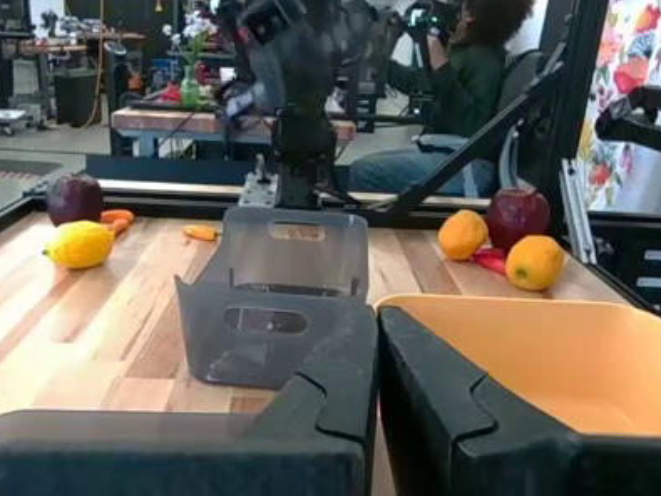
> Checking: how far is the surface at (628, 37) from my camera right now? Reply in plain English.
Close to 3.51 meters.
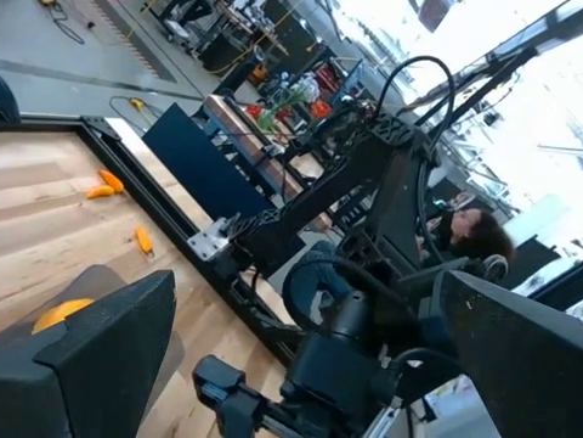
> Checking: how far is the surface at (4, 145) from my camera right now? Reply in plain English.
Close to 0.54 meters.
